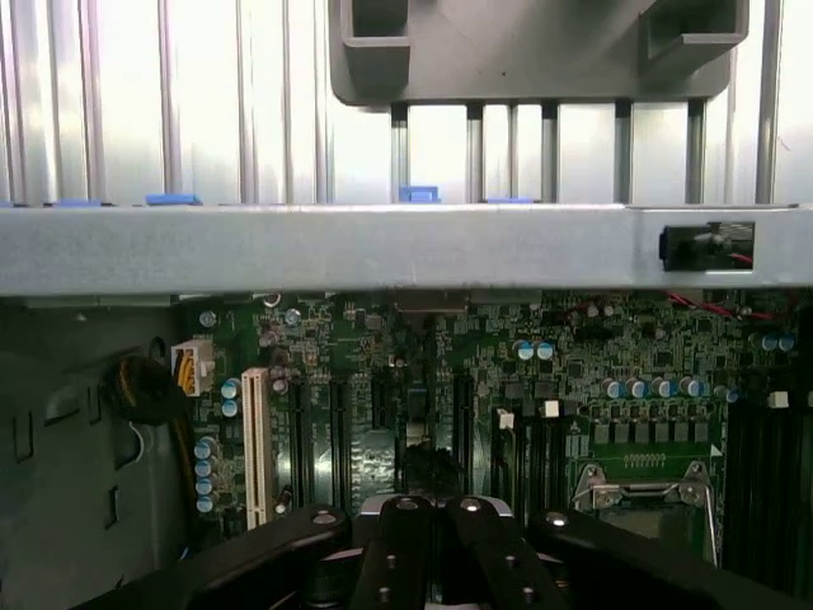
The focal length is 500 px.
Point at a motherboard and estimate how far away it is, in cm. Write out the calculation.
Position in the image: (582, 400)
Opposite edges: (193, 426), (725, 426)
Size in the image = 725 - 193 = 532 px
True size ~ 27.4 cm
Distance from the camera = focal length * true size / size in the image = 500 * 27.4 / 532 = 25.8 cm
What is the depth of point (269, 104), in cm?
25.8
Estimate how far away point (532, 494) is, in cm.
25.6
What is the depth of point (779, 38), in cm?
26.5
